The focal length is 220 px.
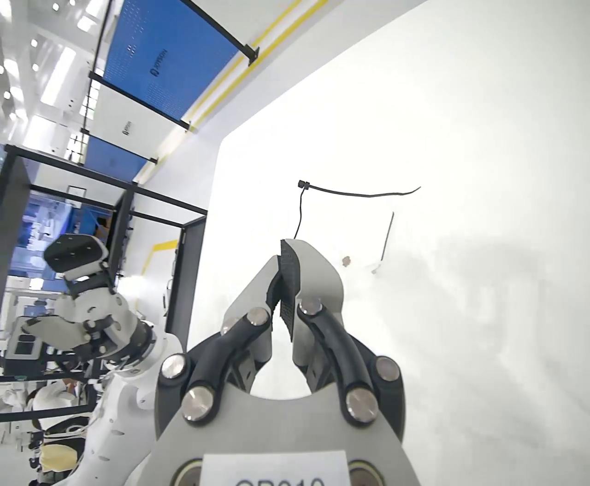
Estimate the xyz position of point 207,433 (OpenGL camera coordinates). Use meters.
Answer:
(-0.020, -0.049, -0.055)

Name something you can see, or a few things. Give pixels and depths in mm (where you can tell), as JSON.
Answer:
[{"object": "thin black zip tie", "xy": [303, 184]}, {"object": "short dark strip", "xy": [387, 234], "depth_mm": 255}]

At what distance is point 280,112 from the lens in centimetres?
47.8

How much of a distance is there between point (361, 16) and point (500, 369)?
1839 millimetres

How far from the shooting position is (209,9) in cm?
175.6

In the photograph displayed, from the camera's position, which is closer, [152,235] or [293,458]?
[293,458]

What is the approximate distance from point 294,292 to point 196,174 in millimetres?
2746

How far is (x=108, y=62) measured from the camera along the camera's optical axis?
2233mm

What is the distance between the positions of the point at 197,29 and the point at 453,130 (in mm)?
2762

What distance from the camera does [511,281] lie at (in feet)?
0.561

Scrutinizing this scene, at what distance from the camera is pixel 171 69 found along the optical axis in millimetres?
2342

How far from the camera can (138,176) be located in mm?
4250

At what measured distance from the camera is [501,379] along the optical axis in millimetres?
163

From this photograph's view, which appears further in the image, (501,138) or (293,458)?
(501,138)

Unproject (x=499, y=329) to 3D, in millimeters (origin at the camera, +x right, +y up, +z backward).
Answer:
(177, -72, -171)

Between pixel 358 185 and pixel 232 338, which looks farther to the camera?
pixel 358 185

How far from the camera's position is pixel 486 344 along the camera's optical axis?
175 millimetres

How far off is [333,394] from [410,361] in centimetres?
20.2
